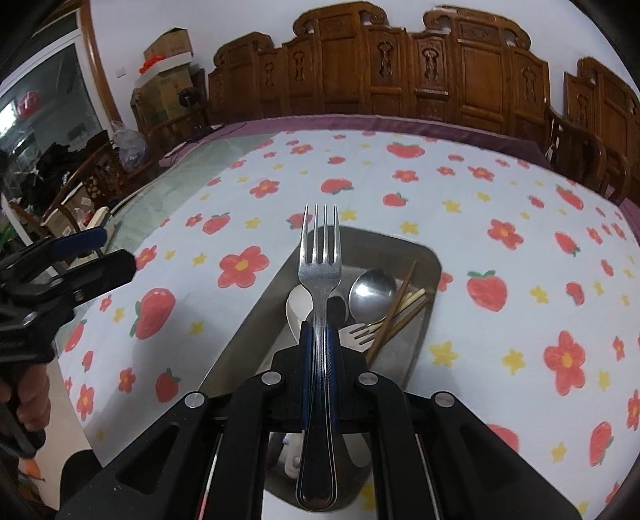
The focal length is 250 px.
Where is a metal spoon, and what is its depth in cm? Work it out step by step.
Location: (372, 293)
Opposite edges: (351, 287), (389, 306)
Apparent size = √((389 − 351)² + (306 − 287)²) = 42 px
True size ≈ 3.6 cm
Distance = focal length × true size / apparent size = 250 × 3.6 / 42 = 21.4 cm
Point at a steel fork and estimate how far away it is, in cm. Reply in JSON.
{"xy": [312, 277], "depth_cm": 14.5}
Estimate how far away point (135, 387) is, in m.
0.195
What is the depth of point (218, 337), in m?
0.228
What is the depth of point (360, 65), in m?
0.888
